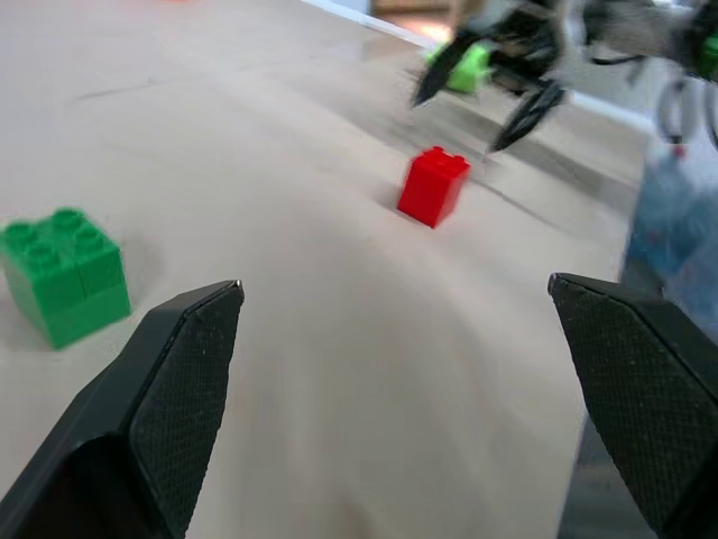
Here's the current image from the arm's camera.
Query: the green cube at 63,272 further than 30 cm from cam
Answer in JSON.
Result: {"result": false}
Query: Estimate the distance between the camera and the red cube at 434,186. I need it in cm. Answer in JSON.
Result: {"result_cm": 27.8}
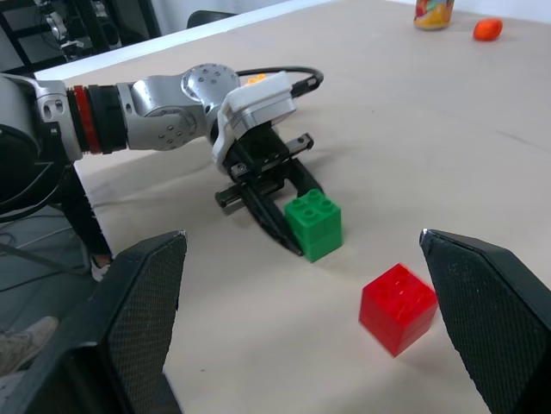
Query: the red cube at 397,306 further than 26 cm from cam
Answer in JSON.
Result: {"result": false}
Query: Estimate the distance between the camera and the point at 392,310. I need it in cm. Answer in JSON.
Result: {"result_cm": 17.6}
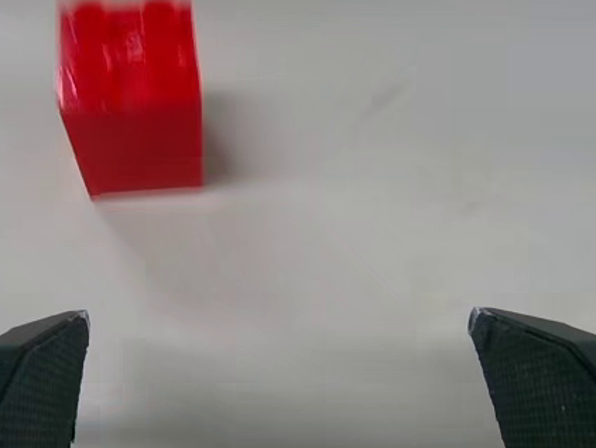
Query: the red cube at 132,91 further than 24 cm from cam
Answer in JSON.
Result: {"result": false}
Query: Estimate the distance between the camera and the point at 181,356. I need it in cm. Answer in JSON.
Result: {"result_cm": 11.6}
